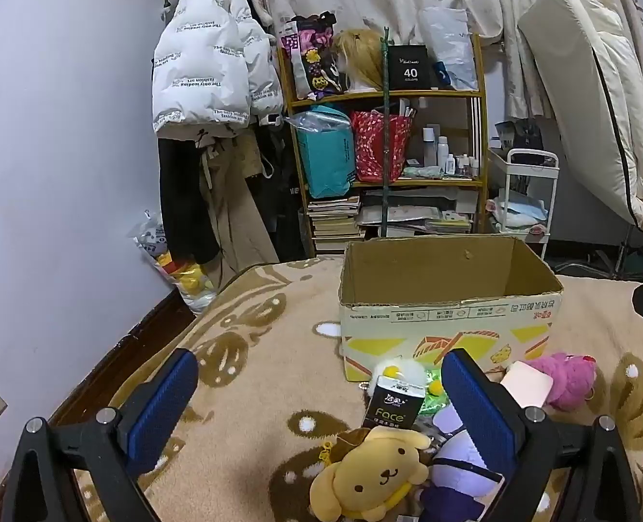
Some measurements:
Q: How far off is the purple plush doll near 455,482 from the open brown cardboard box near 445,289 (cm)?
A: 28.0 centimetres
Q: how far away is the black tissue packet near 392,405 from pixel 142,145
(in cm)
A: 125.8 centimetres
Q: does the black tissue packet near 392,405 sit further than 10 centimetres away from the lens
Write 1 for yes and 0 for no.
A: 1
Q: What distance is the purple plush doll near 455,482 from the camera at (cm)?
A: 17.3 centimetres
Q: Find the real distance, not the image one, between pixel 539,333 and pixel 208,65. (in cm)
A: 91.1 centimetres
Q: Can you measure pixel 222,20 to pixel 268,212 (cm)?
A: 77.9 centimetres
